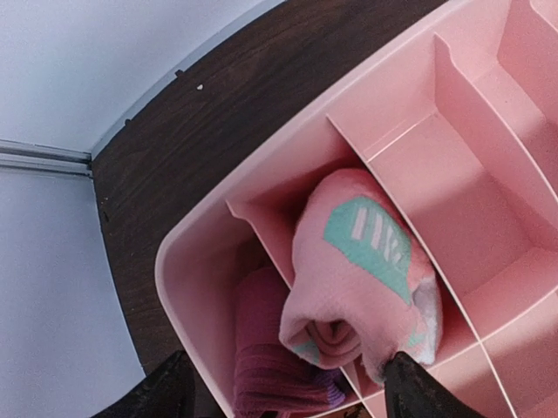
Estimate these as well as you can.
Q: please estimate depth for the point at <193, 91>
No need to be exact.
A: 249 mm
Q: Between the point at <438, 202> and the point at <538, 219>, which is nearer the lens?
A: The point at <538, 219>
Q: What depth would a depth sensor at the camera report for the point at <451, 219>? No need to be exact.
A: 157 mm
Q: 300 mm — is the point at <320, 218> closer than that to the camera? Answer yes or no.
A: Yes
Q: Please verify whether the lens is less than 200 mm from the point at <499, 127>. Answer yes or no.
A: Yes
